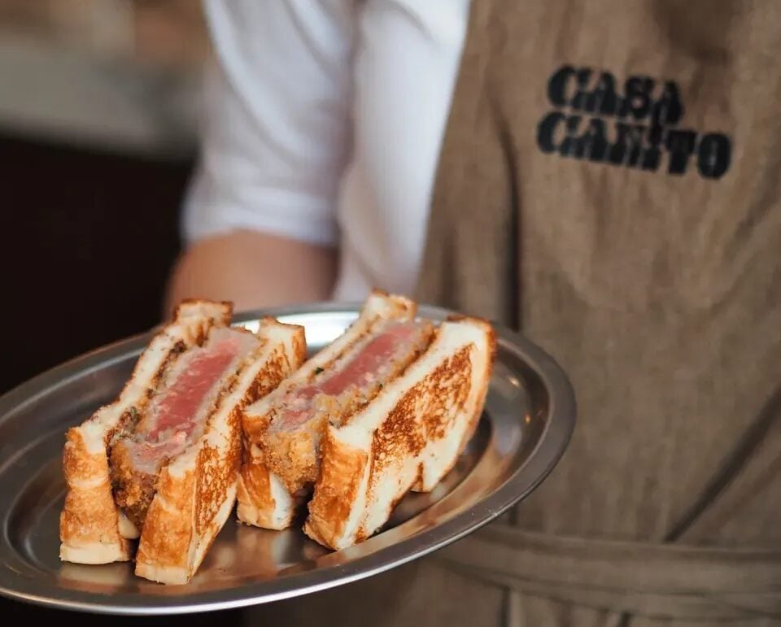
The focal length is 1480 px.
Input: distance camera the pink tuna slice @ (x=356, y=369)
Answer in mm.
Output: Roughly 511 mm from the viewpoint.
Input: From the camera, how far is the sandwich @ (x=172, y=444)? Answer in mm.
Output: Depth: 476 mm.
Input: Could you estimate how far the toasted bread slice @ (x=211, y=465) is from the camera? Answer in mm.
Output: The toasted bread slice @ (x=211, y=465) sits about 466 mm away.
